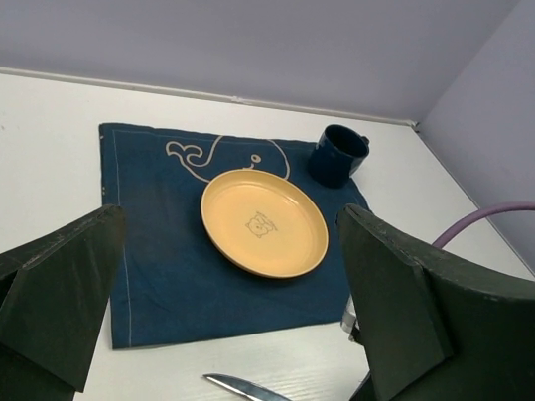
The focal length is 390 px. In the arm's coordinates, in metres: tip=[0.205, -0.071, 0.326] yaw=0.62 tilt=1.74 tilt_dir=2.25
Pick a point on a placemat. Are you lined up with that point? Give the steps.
Placemat: at (178, 292)
Spot straight below the gripper: below the image
Error right in the image ~ 0.026 m
Error up in the image ~ 0.151 m
Image right, in the arm's axes = (cos(yaw), sin(yaw)) = (cos(0.62), sin(0.62)) = (0.814, 0.581)
Image up, in the arm's axes = (-sin(yaw), cos(yaw)) = (-0.581, 0.814)
Move = error right * image right + error up * image up = 0.026 * (0.814, 0.581) + 0.151 * (-0.581, 0.814) = (-0.067, 0.138) m
Goal = tip + move = (0.205, -0.071) + (-0.067, 0.138) = (0.138, 0.067) m
Distance to move = sqrt((-0.067)**2 + 0.138**2) = 0.153 m
Lined up (within 0.02 m)? 0.153 >= 0.02, so no
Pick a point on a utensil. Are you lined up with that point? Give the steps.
Utensil: at (248, 386)
Spot straight below the gripper: below the image
Error right in the image ~ 0.116 m
Error up in the image ~ 0.058 m
Image right, in the arm's axes = (cos(yaw), sin(yaw)) = (cos(0.62), sin(0.62)) = (0.814, 0.581)
Image up, in the arm's axes = (-sin(yaw), cos(yaw)) = (-0.581, 0.814)
Move = error right * image right + error up * image up = 0.116 * (0.814, 0.581) + 0.058 * (-0.581, 0.814) = (0.061, 0.115) m
Goal = tip + move = (0.205, -0.071) + (0.061, 0.115) = (0.266, 0.044) m
Distance to move = sqrt(0.061**2 + 0.115**2) = 0.130 m
Lined up (within 0.02 m)? 0.130 >= 0.02, so no
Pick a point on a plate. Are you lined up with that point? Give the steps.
Plate: at (261, 221)
Spot straight below the gripper: below the image
Error right in the image ~ 0.136 m
Error up in the image ~ 0.290 m
Image right, in the arm's axes = (cos(yaw), sin(yaw)) = (cos(0.62), sin(0.62)) = (0.814, 0.581)
Image up, in the arm's axes = (-sin(yaw), cos(yaw)) = (-0.581, 0.814)
Move = error right * image right + error up * image up = 0.136 * (0.814, 0.581) + 0.290 * (-0.581, 0.814) = (-0.058, 0.315) m
Goal = tip + move = (0.205, -0.071) + (-0.058, 0.315) = (0.147, 0.244) m
Distance to move = sqrt((-0.058)**2 + 0.315**2) = 0.320 m
Lined up (within 0.02 m)? 0.320 >= 0.02, so no
